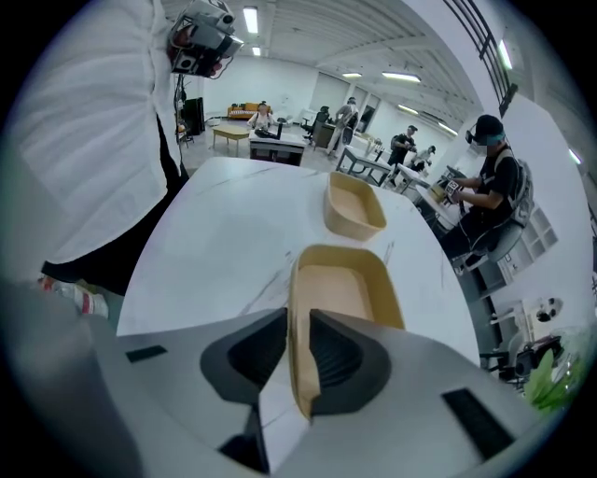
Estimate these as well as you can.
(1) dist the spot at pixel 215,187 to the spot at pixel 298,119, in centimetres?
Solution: 562.8 cm
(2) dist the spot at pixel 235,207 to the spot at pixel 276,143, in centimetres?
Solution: 141.2 cm
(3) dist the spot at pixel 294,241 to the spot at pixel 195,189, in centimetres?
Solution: 22.5 cm
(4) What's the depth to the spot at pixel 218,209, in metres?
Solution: 0.220 m, roughly.
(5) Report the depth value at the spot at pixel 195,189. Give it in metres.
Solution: About 0.235 m.
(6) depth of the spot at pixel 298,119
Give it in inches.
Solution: Maybe 162.1 in.
